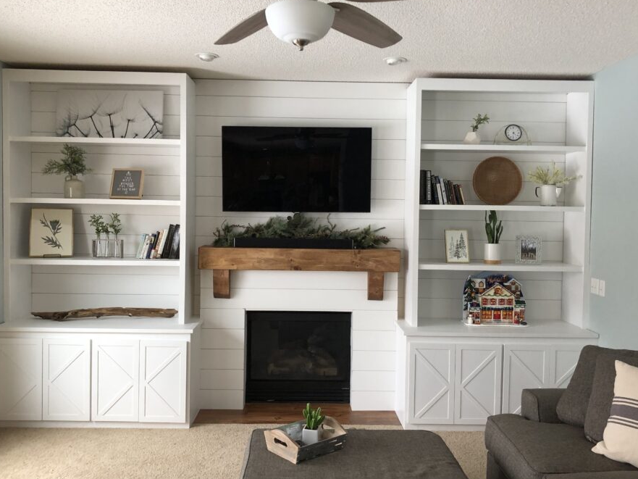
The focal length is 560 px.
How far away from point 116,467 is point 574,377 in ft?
8.64

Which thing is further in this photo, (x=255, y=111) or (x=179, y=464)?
(x=255, y=111)

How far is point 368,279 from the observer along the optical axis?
422 centimetres

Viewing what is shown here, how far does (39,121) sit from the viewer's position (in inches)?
165

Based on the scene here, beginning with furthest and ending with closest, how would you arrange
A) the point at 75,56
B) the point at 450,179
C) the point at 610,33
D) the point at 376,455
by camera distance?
the point at 450,179, the point at 75,56, the point at 610,33, the point at 376,455

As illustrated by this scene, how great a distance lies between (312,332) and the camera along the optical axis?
446 centimetres

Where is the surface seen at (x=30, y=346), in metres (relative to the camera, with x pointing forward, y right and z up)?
(3.85, -1.97, -0.73)

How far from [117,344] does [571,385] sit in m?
2.85

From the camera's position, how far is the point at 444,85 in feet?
13.1

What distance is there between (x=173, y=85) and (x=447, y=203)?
2.21 meters

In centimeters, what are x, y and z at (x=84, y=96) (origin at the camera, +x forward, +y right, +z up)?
(413, -172, 105)

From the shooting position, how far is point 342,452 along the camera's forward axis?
260 centimetres

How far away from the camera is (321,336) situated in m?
4.46

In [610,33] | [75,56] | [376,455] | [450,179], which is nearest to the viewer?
[376,455]

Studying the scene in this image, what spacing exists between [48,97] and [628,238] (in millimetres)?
4136

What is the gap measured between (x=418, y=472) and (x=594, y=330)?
219 centimetres

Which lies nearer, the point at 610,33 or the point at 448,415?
the point at 610,33

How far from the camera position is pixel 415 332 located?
12.9 ft

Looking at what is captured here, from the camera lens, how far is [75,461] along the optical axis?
341 centimetres

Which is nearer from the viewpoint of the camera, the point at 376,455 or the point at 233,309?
the point at 376,455

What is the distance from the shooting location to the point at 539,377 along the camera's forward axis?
3.90 metres

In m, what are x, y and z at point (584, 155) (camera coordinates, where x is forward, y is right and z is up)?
(4.05, 1.90, 0.60)

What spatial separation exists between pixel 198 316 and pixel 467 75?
269 cm
